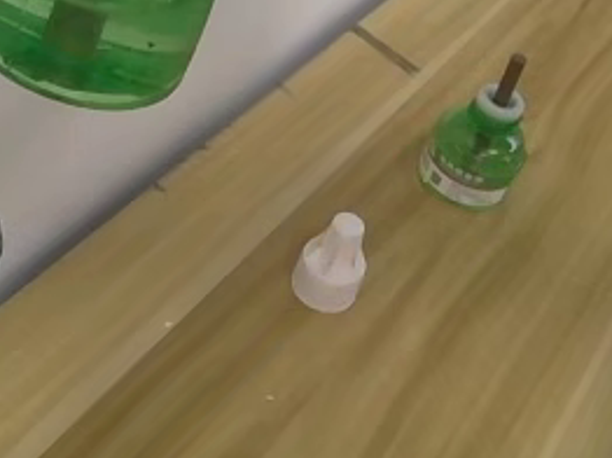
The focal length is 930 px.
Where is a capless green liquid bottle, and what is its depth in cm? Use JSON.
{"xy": [475, 148], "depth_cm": 39.2}
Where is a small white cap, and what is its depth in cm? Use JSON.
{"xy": [330, 265], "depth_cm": 34.4}
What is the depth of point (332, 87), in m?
0.45
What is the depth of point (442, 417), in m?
0.33
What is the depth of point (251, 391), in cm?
32.9
